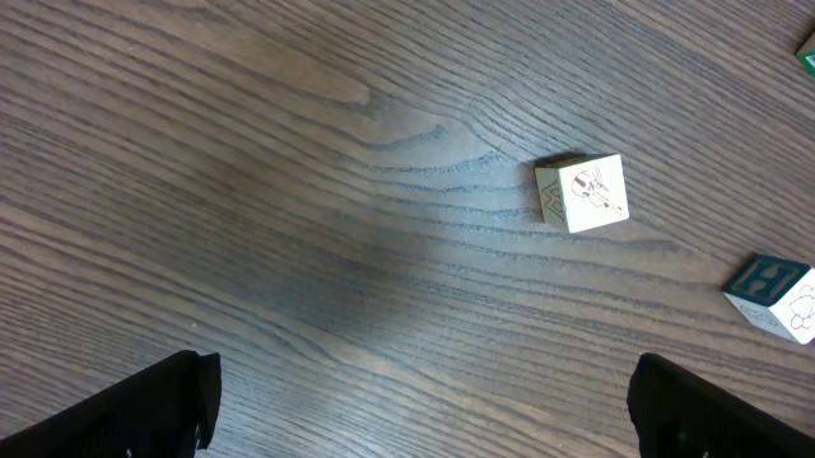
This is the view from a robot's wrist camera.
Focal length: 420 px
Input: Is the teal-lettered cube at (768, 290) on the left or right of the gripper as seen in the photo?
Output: right
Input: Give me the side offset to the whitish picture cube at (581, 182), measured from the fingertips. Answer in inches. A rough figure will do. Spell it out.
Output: three inches right
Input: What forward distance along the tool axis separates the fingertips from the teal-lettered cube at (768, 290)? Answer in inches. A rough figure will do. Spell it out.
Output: four inches
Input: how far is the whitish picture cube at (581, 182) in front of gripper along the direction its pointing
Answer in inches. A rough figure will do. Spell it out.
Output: four inches
